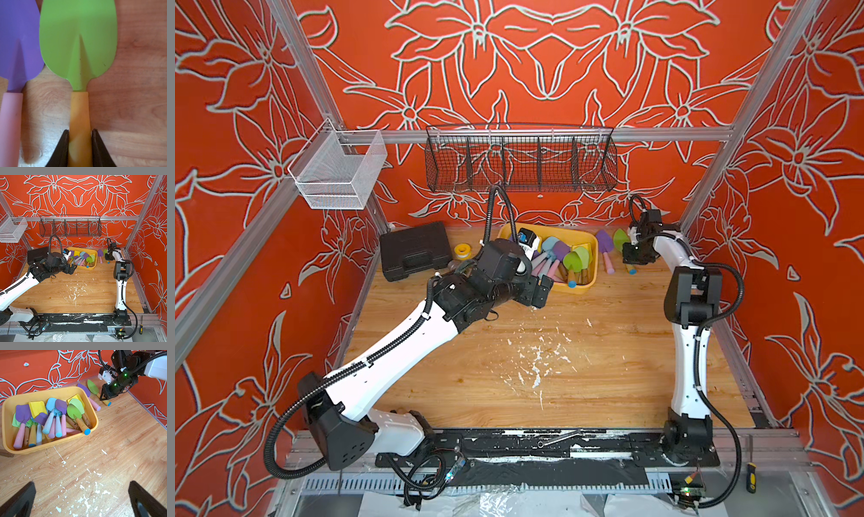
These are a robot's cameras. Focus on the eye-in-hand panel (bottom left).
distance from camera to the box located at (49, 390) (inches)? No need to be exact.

Looking through the camera, the box located at (49, 390) is about 17 in away.

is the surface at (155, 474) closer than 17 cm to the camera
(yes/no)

No

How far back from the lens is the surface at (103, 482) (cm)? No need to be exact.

The depth of the surface at (103, 482) is 37 cm.

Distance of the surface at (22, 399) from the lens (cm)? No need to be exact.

The camera sees the surface at (22, 399) at a depth of 41 cm.

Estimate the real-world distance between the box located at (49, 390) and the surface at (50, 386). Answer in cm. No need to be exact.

Between the box located at (49, 390) and the surface at (50, 386), the distance is 14 cm.

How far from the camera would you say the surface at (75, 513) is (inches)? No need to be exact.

Along the camera's viewing axis, the surface at (75, 513) is 13 in out.

